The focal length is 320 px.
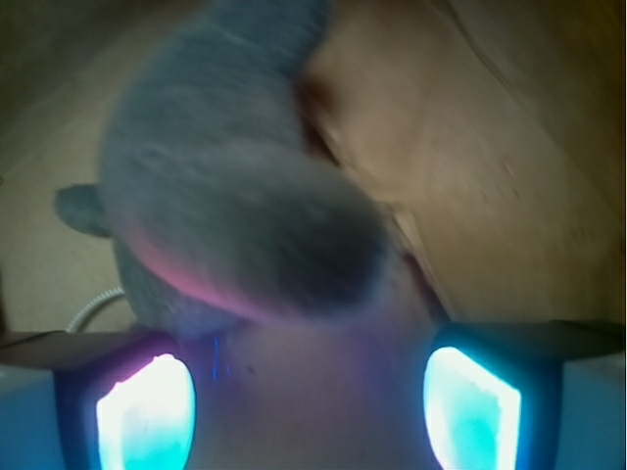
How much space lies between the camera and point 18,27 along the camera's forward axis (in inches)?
3.00

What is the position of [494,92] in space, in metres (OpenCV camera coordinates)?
(0.047, -0.035, 0.073)

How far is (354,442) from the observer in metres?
0.070

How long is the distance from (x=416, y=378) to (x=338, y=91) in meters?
0.068

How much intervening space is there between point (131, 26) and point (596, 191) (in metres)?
0.122

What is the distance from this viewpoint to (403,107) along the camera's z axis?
75 millimetres

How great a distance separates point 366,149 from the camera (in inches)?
2.92

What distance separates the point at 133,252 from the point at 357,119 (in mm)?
59

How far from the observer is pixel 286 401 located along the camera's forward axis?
2.77 inches

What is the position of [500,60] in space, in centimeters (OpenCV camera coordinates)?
(4.9, -4.3, 7.3)

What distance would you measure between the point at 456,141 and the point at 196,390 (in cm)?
8.2

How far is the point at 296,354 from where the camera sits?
71 mm

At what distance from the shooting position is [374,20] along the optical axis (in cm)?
7.6

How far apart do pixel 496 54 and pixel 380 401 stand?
0.086 meters

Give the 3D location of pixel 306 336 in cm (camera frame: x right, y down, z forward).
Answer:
(0.2, 2.1, 7.2)

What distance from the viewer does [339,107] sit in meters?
0.075

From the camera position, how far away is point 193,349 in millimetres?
72
